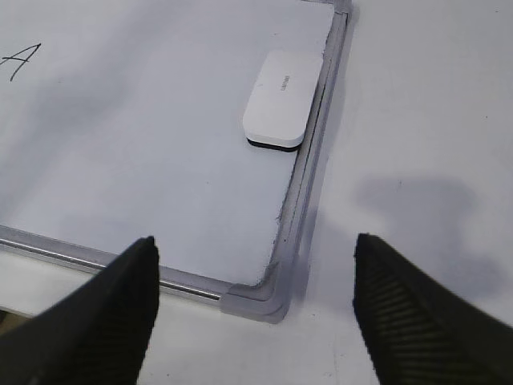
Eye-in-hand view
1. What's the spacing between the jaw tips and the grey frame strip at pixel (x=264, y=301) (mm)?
approx. 180 millimeters
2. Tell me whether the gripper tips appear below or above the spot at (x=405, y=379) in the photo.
above
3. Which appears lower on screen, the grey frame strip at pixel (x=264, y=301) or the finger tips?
the grey frame strip at pixel (x=264, y=301)
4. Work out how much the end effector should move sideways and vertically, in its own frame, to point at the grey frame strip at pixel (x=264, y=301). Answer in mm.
right: 9 millimeters, down: 129 millimeters
